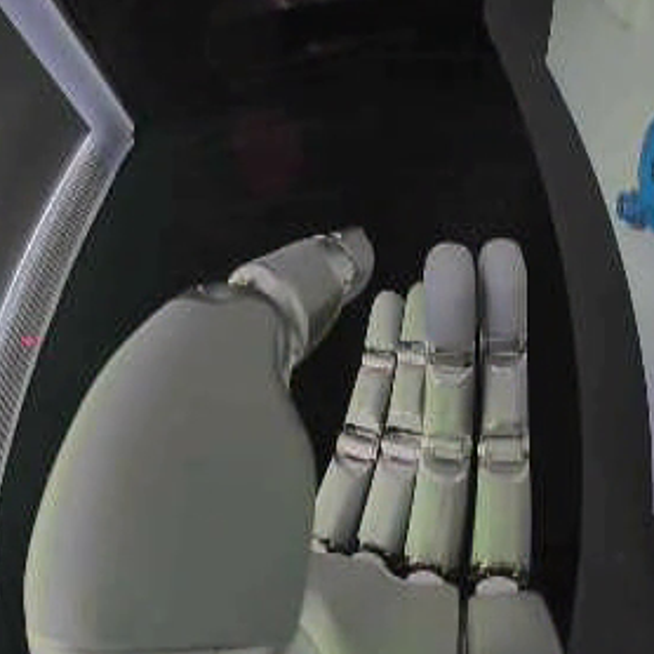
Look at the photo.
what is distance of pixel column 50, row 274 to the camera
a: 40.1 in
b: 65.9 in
a: 40.1 in
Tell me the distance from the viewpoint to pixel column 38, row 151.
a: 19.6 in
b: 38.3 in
b: 38.3 in
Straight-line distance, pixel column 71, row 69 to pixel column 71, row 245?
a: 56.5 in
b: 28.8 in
b: 28.8 in
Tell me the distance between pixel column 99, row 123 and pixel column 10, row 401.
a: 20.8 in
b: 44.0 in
b: 44.0 in
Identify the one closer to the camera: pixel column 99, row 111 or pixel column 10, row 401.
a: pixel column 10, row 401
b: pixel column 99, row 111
a: pixel column 10, row 401
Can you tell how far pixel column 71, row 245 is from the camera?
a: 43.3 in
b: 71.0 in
a: 43.3 in
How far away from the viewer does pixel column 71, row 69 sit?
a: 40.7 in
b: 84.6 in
a: 40.7 in
